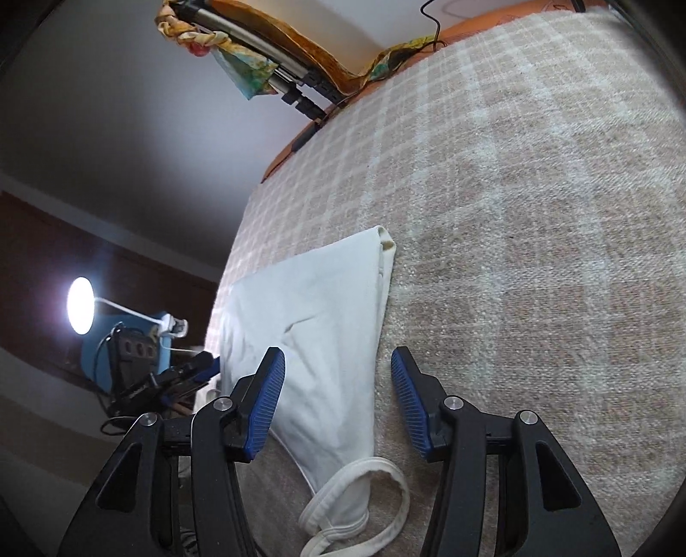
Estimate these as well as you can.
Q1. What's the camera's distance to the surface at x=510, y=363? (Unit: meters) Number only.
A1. 0.082

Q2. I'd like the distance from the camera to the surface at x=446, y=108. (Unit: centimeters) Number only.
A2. 14.8

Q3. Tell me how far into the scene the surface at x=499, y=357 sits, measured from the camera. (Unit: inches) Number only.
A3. 3.4

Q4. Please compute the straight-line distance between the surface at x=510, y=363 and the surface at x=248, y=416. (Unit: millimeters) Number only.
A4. 92

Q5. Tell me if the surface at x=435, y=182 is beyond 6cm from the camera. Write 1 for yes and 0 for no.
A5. 1

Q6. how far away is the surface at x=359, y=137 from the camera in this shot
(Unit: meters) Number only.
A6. 0.231

